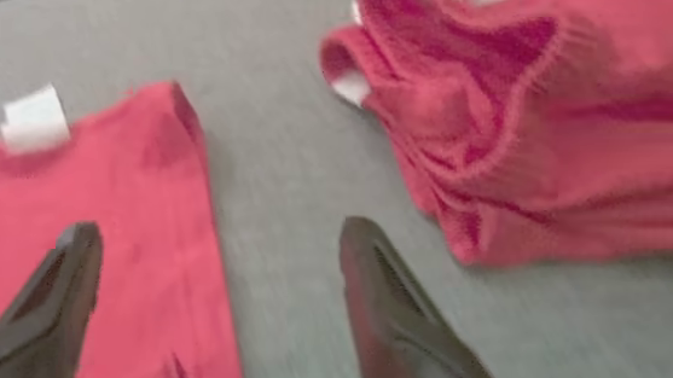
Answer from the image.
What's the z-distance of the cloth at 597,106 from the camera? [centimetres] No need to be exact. Estimated at 20 cm.
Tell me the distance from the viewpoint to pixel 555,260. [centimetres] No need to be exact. It's 21 cm away.
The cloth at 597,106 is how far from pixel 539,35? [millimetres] About 28 mm apart.
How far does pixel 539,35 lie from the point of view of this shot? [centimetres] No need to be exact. 20 cm, roughly.
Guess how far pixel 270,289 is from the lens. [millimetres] The depth is 195 mm.
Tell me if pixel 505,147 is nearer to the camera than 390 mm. yes
